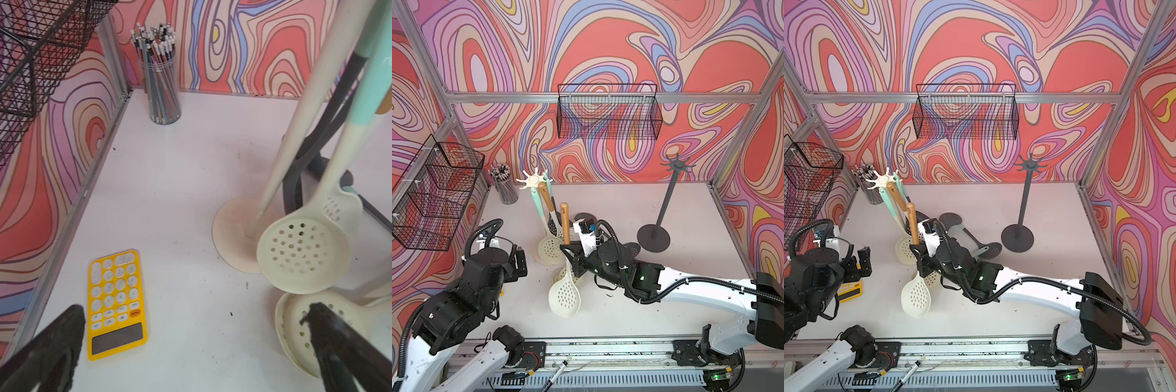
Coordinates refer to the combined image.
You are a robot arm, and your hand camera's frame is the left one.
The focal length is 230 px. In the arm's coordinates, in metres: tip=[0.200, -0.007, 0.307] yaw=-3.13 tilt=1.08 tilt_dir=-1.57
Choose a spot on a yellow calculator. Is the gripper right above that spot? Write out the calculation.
Yellow calculator: pixel (116, 303)
Spot straight below the gripper: (193, 348)
Gap right in the image ≈ -0.119 m
Gap up in the image ≈ 0.055 m
Image right, in the arm's axes = (cos(yaw), sin(yaw)) = (cos(-3.13), sin(-3.13)) = (-1.000, -0.012)
Image up, in the arm's axes = (-sin(yaw), cos(yaw)) = (0.012, -1.000)
Move = gap right * image right + gap up * image up = -0.119 * (-1.000, -0.012) + 0.055 * (0.012, -1.000) = (0.120, -0.054) m
New position = tip + move = (0.200, -0.007) + (0.120, -0.054) = (0.320, -0.061) m
Length of the move = sqrt(0.120^2 + (-0.054)^2) = 0.132 m
Lined up (within 0.02 m)? 0.132 >= 0.02, so no
